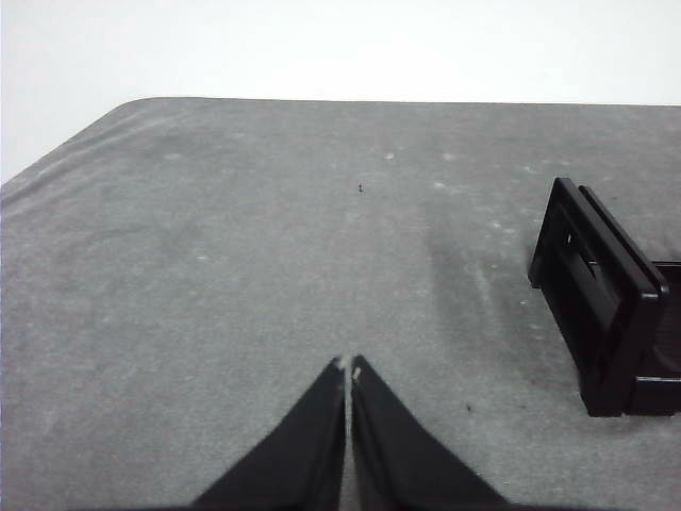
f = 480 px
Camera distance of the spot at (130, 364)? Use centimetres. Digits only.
28.1
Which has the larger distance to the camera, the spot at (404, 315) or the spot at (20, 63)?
spot at (20, 63)
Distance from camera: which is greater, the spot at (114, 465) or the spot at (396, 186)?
spot at (396, 186)
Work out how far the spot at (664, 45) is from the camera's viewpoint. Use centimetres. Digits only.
62.6
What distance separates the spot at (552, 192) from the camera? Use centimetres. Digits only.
30.6
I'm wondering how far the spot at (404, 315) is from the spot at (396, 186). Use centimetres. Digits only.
18.8
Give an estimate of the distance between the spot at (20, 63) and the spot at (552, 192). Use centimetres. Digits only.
74.1
